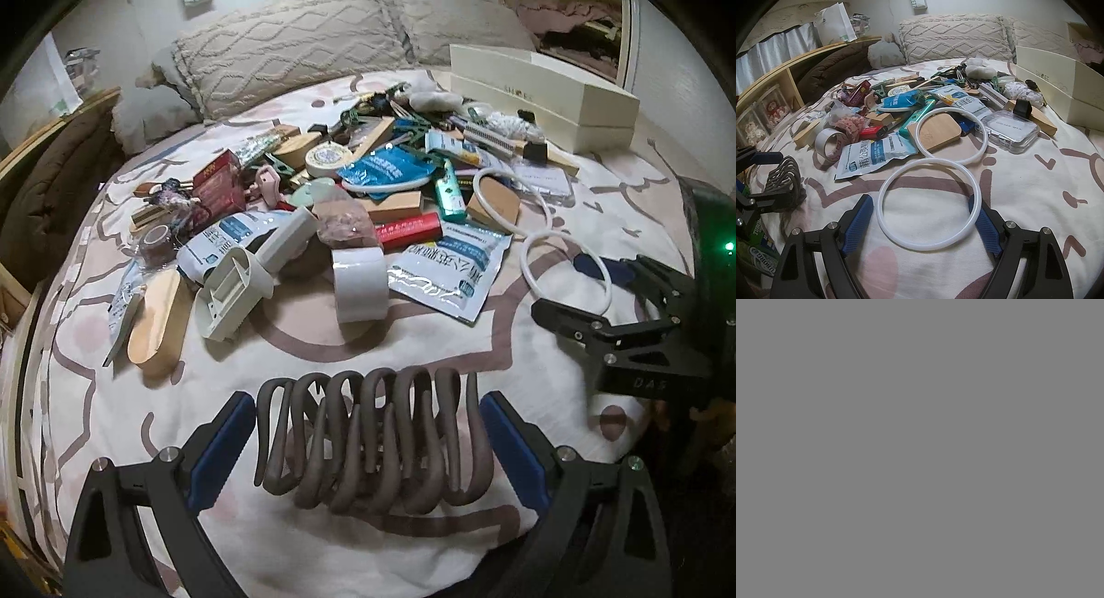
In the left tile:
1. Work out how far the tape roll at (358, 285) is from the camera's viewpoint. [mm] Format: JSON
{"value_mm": 146}
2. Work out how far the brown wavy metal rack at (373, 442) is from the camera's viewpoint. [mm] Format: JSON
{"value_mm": 97}
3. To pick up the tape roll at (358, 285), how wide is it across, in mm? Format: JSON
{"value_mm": 28}
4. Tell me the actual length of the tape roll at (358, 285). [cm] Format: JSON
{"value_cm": 4.1}
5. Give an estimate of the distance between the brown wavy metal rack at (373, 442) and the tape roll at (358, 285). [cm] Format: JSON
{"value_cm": 7.9}
